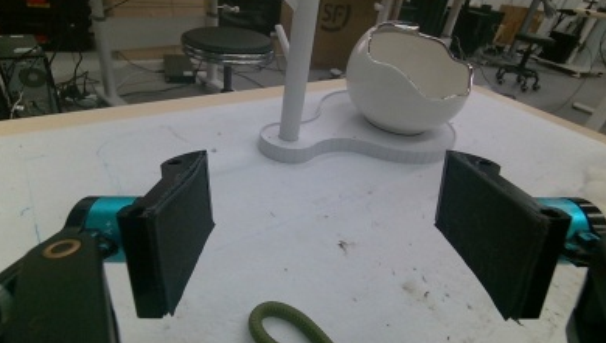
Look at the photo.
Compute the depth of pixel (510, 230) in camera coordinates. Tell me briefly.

It's about 3.0 inches away.

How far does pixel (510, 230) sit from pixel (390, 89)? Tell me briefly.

10.9 inches

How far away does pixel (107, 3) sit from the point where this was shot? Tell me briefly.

The depth is 59.0 inches.

